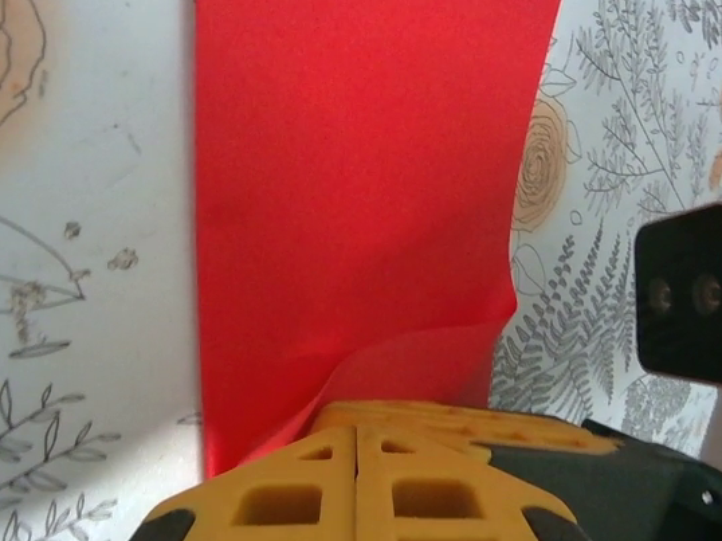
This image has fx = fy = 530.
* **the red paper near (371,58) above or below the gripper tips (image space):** Above.
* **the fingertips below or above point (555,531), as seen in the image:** Above.
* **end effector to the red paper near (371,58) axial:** 4.5 cm.
